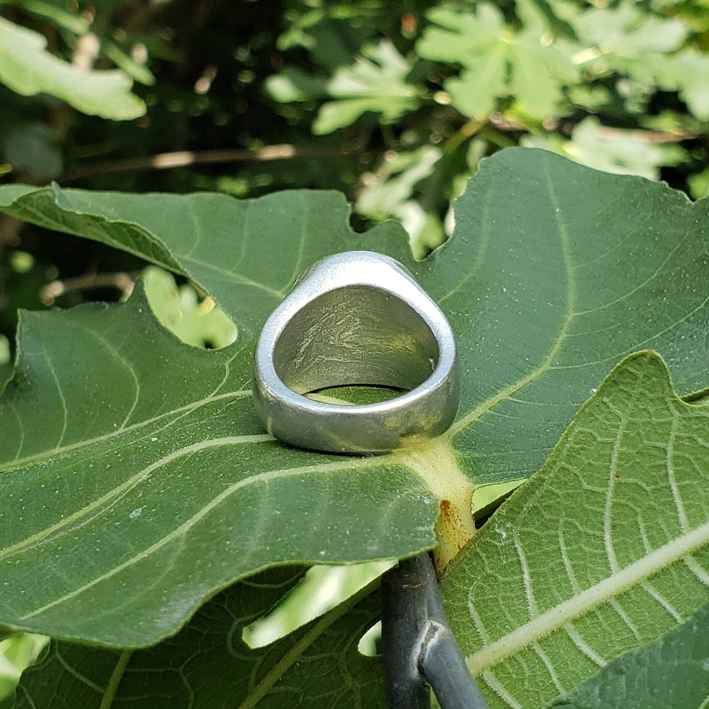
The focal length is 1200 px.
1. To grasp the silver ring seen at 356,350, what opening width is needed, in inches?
0.9 inches
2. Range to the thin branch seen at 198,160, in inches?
17.1 inches
